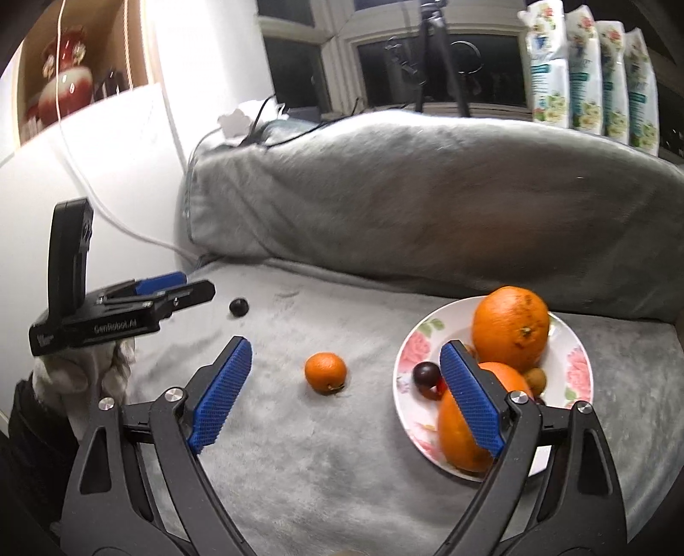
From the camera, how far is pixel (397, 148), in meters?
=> 0.223 meters.
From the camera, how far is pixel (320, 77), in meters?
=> 0.822 meters.
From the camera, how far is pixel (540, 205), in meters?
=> 0.185 meters.
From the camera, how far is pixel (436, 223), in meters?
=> 0.241 meters.
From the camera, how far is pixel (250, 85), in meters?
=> 0.493 meters.
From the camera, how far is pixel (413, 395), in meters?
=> 0.181 meters.
